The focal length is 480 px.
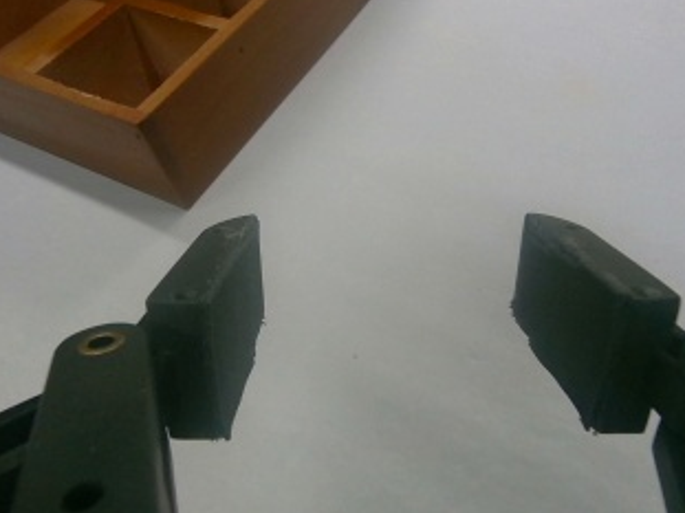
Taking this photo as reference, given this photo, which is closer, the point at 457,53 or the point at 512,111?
the point at 512,111

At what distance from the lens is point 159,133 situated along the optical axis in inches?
7.16

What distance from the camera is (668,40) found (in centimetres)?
25.0

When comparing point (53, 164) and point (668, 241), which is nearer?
point (668, 241)

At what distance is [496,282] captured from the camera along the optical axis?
0.181 meters

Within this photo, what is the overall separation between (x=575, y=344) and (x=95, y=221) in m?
0.204

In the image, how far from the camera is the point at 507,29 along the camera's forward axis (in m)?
0.266

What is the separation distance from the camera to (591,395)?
7.9 cm

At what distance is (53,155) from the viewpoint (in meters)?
0.243

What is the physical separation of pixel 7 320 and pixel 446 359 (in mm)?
171

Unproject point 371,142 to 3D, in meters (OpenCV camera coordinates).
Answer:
(0.014, -0.055, 0.228)

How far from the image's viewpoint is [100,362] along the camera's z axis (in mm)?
66

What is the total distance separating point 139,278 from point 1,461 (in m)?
0.141

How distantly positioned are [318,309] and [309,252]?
0.027 metres

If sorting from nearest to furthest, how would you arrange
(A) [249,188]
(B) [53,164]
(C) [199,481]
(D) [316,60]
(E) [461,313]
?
(C) [199,481] < (E) [461,313] < (A) [249,188] < (B) [53,164] < (D) [316,60]

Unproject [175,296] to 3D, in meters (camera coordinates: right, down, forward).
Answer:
(-0.026, 0.006, 0.074)

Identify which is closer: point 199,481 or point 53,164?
point 199,481

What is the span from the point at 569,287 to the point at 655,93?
203 millimetres

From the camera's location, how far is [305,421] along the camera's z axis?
159 millimetres

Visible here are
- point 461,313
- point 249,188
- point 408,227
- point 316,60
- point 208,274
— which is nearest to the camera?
point 208,274

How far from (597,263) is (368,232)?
124 mm

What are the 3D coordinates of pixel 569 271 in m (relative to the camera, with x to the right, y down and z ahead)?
(0.040, 0.003, 0.084)

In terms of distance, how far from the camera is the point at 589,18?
0.266 m
